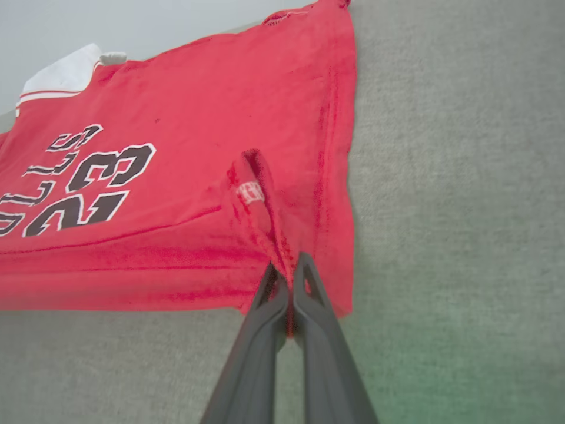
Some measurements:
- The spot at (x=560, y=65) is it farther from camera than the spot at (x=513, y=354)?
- yes
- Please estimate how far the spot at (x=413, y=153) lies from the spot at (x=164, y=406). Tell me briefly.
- The spot at (x=164, y=406) lies at a distance from the spot at (x=413, y=153) of about 18.6 cm.
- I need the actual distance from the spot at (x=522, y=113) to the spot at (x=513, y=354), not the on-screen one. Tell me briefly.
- The real-world distance between the spot at (x=522, y=113) and the spot at (x=513, y=354) is approximately 11.9 cm.
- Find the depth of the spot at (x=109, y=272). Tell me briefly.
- In this image, the depth of the spot at (x=109, y=272) is roughly 16.5 cm.
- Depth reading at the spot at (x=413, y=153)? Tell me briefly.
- The spot at (x=413, y=153) appears at a camera distance of 15.4 cm.
